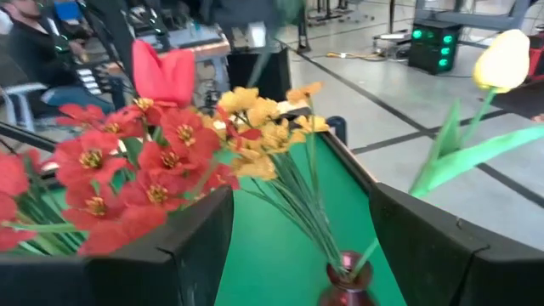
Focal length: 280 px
<question>Suppose a straight sweep across the picture passes the yellow tulip at <501, 67> and then the red tulip at <163, 73>. Does it end on the left or right side?</question>
<answer>Left</answer>
<question>Panning which way, left or right, would be sensible if you want the yellow tulip at <501, 67> centred in the shot?</question>
<answer>Right</answer>
